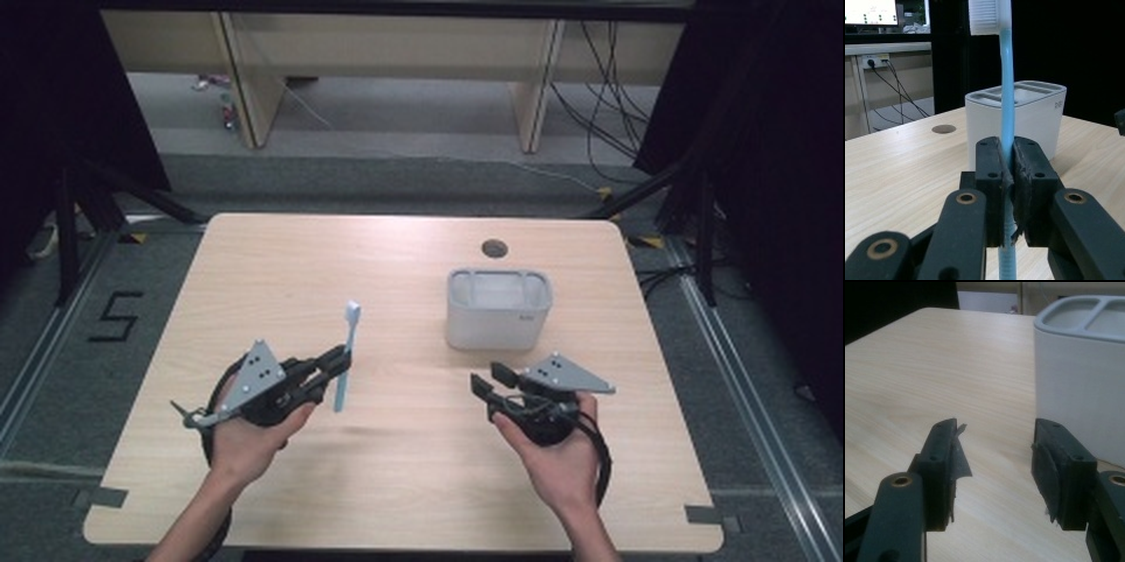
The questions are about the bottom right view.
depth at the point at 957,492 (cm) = 21.5
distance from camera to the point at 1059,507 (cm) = 7.8
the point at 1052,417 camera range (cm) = 22.7
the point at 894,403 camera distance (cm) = 32.5
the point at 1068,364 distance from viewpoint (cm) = 18.0
